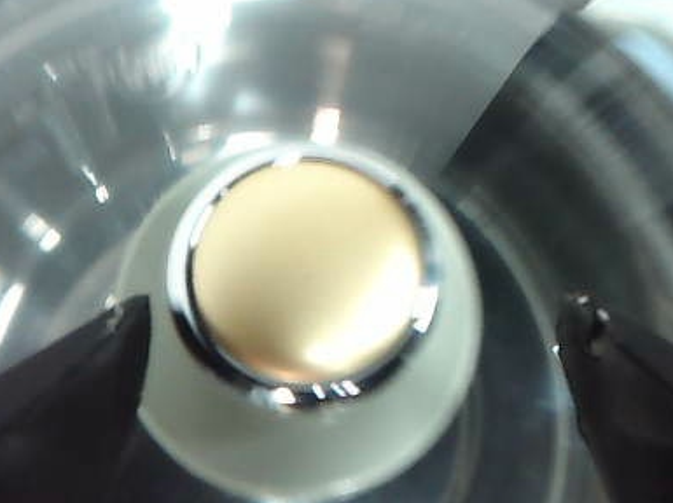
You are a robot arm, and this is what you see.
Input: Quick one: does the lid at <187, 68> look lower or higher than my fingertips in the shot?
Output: higher
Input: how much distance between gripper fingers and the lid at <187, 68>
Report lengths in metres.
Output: 0.124 m
